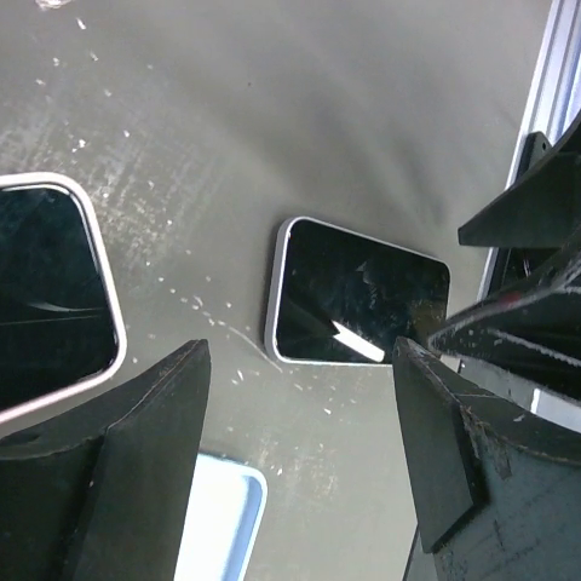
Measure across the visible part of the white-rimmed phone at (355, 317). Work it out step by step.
Physical size: about 7.1 cm
Edge pixels: (349, 364), (366, 236)
Size in the image = sqrt((366 - 349)^2 + (364 - 236)^2) = 129 px
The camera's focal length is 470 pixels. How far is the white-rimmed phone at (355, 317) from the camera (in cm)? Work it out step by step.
Depth = focal length * physical size / size in the image = 470 * 7.1 / 129 = 25.9 cm
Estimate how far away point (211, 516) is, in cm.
21.0
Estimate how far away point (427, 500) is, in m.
0.11
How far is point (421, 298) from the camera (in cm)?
29.8
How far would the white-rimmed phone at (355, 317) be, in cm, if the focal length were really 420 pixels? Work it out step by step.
Depth = focal length * physical size / size in the image = 420 * 7.1 / 129 = 23.1 cm
